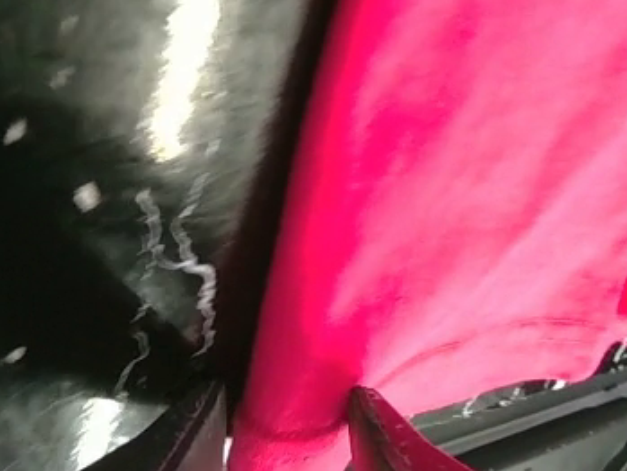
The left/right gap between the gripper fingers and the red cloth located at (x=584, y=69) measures 6.4 cm to the right.
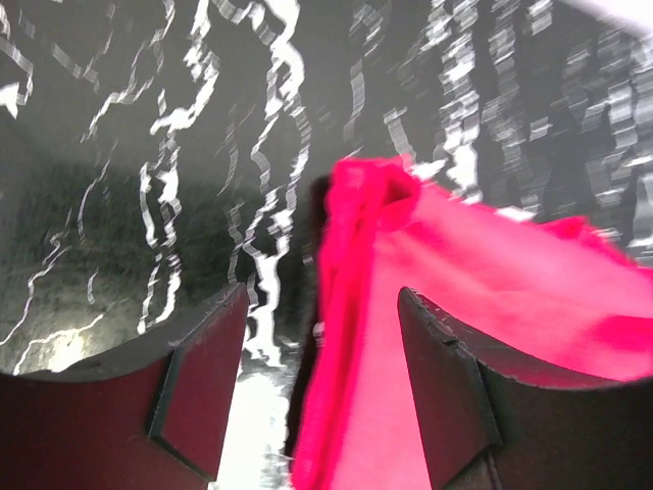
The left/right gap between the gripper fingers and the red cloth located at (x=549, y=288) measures 14.5 cm to the right.
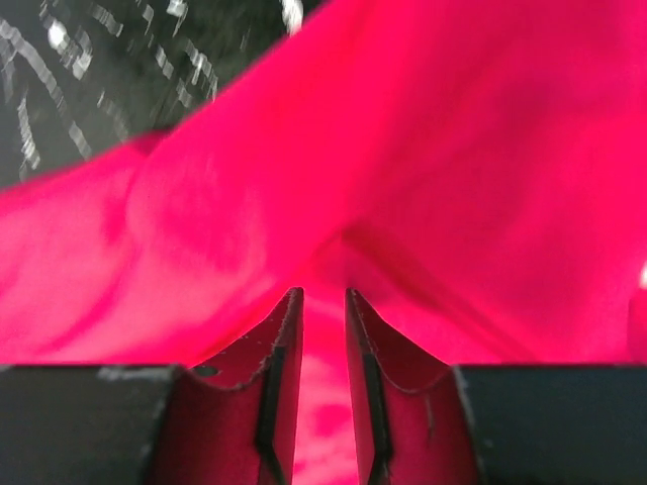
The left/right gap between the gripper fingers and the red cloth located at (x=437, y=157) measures 3.8 cm to the right.
